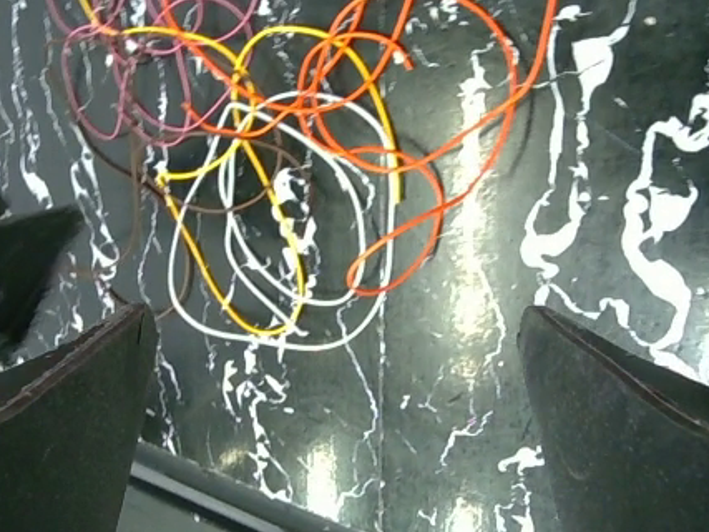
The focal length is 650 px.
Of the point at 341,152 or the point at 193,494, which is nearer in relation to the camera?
the point at 341,152

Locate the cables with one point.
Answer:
(288,160)

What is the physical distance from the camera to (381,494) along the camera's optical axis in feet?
1.163

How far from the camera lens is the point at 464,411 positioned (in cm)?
31.2

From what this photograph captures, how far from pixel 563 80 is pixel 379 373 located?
165mm

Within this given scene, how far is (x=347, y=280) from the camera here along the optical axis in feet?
1.065

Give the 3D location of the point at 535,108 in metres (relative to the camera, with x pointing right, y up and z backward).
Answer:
(0.071, 0.062, -0.254)

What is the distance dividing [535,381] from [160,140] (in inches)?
11.28

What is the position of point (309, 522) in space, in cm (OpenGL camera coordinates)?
(-2.8, -15.7, -40.5)

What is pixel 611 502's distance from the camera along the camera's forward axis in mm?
101

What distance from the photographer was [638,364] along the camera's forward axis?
4.16 inches

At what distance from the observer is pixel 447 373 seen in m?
0.311

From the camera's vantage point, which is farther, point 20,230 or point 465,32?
point 20,230

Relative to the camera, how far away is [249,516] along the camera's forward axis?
1.428 ft

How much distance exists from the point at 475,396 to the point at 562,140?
12.4cm

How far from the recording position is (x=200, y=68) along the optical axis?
1.102 ft

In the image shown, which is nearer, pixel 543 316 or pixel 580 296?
pixel 543 316

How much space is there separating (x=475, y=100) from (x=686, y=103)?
0.078 m
